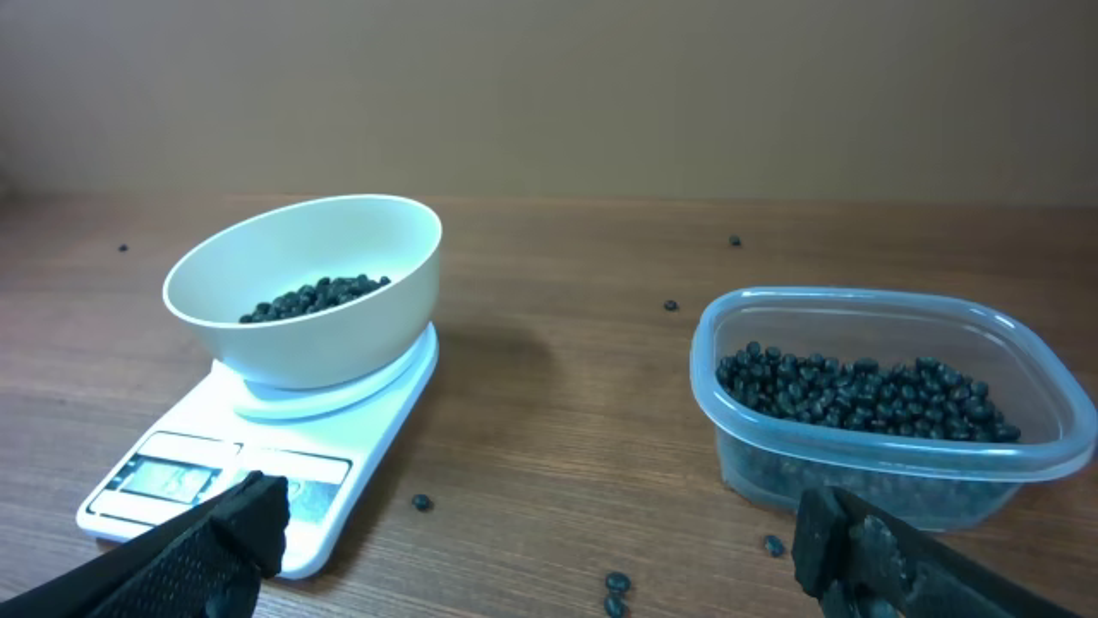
Would the white bowl go between two walls 85 mm apart? (Y/N) -> N.
what is distance of the white bowl to the camera
(Unit: millimeters) -> About 419 mm.
What is the distance between the white scale seen at (311, 436) and the white bowl seen at (333, 237), measured point to point? (Unit: millimeters) -> About 162 mm.
